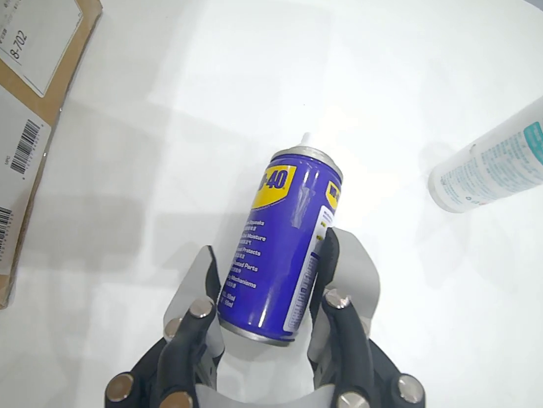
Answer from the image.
**gripper aperture needed for the blue spray can located at (x=266, y=290)? Roughly is fine.**
The blue spray can located at (x=266, y=290): about 4 centimetres.

**closer one? the blue spray can located at (x=266, y=290) / the white bottle located at (x=492, y=161)**
The blue spray can sits closer.

**I need the length of the blue spray can located at (x=266, y=290). Roughly is fine.**
Best guess, 9 centimetres.

**what is distance between the white bottle located at (x=492, y=161) and the blue spray can located at (x=266, y=290)
Roughly is fine.**
About 14 centimetres.

